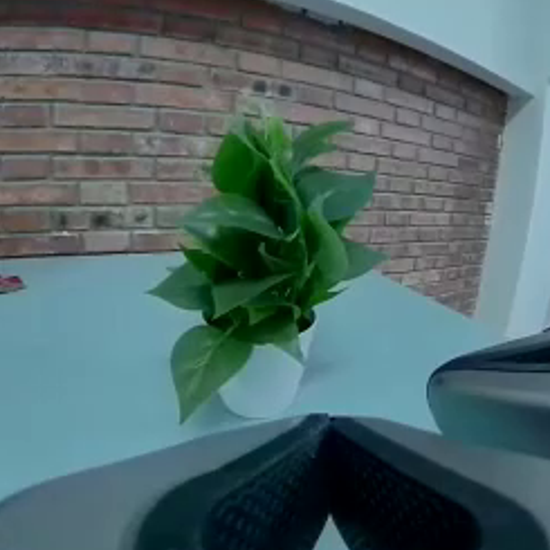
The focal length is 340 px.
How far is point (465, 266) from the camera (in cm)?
140.5
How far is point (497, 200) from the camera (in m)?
1.393
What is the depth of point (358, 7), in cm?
73.8
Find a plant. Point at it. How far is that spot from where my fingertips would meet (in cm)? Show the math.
Where the fingertips would meet: at (344, 410), depth ≈ 11.0 cm
Plant: at (263, 252), depth ≈ 23.2 cm
Ahead = object depth − fingertip depth = 23.2 − 11.0 = 12.2 cm
Right of the fingertips ≈ -4.7 cm
Down from the fingertips ≈ -5.5 cm
Straight-line distance = √(ahead² + right² + down²) = √(12.2² + (-4.7)² + (-5.5)²) = 14.2 cm
